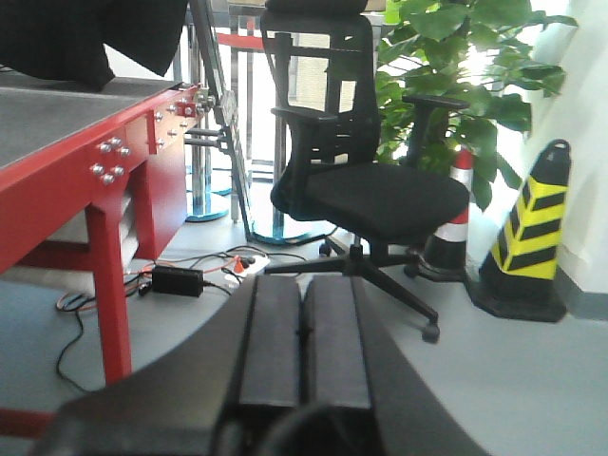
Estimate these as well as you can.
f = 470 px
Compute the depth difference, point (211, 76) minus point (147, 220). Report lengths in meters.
0.24 meters.
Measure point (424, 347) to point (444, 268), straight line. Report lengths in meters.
0.49 meters.
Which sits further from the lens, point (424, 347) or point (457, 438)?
Point (424, 347).
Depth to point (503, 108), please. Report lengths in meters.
1.76 meters.
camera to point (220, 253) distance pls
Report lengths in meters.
1.99 meters.
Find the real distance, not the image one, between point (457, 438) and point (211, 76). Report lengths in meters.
1.28 meters.
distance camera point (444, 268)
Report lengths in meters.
1.89 meters.
